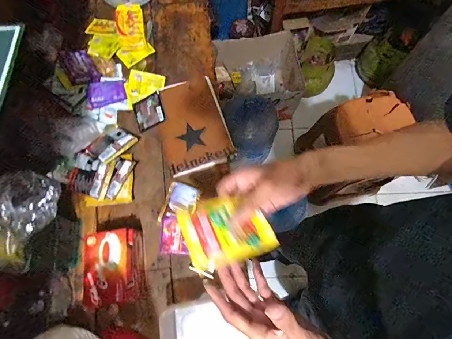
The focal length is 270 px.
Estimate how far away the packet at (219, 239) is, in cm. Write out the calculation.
Edge pixels: (189, 268), (272, 229)
Physical size ≈ 10.6 cm
Size in the image = √((272 - 189)² + (268 - 229)²) = 92 px
Depth = focal length · physical size / size in the image = 270 · 10.6 / 92 = 31.1 cm
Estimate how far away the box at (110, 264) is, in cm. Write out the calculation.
Edge pixels: (114, 229), (114, 302)
Physical size ≈ 13.3 cm
Size in the image = 302 - 229 = 73 px
Depth = focal length · physical size / size in the image = 270 · 13.3 / 73 = 49.2 cm
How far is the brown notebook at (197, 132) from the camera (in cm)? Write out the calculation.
Edge pixels: (175, 85), (205, 169)
Physical size ≈ 19.4 cm
Size in the image = √((205 - 175)² + (169 - 85)²) = 89 px
Depth = focal length · physical size / size in the image = 270 · 19.4 / 89 = 58.9 cm
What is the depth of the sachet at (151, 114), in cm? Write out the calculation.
Edge pixels: (136, 119), (162, 105)
Physical size ≈ 6.7 cm
Size in the image = √((162 - 136)² + (119 - 105)²) = 30 px
Depth = focal length · physical size / size in the image = 270 · 6.7 / 30 = 60.3 cm
